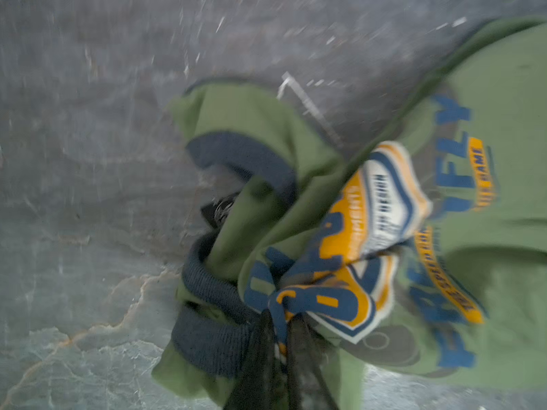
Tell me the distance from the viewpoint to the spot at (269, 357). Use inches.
3.1 in

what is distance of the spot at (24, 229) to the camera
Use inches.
6.9 in

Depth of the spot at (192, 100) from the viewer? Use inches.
6.5 in

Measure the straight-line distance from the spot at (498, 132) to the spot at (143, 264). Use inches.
11.2 in

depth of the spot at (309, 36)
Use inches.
7.4 in

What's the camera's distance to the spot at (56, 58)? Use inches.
7.2 in

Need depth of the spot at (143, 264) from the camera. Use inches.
7.0 in

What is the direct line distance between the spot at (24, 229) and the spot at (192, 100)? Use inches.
6.0 in

